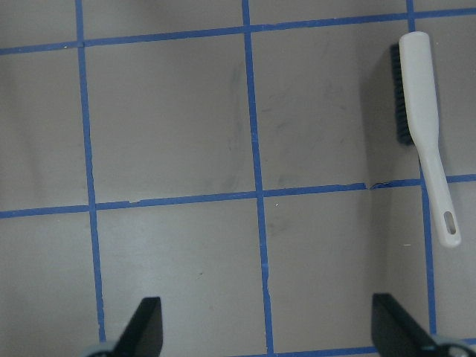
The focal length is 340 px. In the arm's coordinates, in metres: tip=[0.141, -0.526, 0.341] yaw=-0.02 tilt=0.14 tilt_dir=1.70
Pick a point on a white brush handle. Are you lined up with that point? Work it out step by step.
White brush handle: pixel (415, 47)
Spot straight below the gripper: (254, 229)
Error right in the picture ≈ 0.217 m
Error up in the picture ≈ 0.240 m
Picture right, in the arm's axes = (cos(yaw), sin(yaw)) = (cos(-0.02), sin(-0.02)) = (1.000, -0.020)
Picture up, in the arm's axes = (-sin(yaw), cos(yaw)) = (0.020, 1.000)
Move = error right × picture right + error up × picture up = 0.217 × (1.000, -0.020) + 0.240 × (0.020, 1.000) = (0.222, 0.236) m
Goal = tip + move = (0.141, -0.526) + (0.222, 0.236) = (0.363, -0.290) m
Length of the move = √(0.222² + 0.236²) = 0.324 m
Lined up (within 0.02 m)? 0.324 ≥ 0.02, so no
